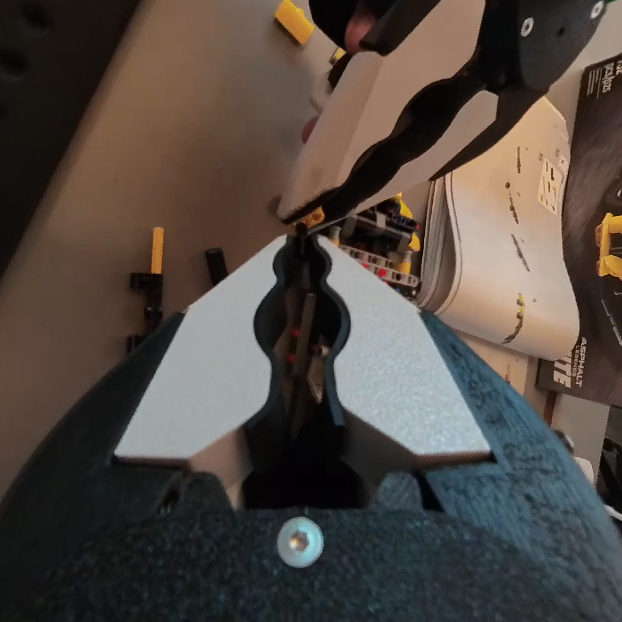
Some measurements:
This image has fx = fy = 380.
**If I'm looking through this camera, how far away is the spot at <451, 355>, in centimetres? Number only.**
8.5

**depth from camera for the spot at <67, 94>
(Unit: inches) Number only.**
6.1

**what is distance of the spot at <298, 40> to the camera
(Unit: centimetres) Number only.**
22.6

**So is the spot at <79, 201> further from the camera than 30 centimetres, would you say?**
no

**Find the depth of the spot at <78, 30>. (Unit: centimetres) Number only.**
15.2

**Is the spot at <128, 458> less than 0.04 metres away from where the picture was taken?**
no

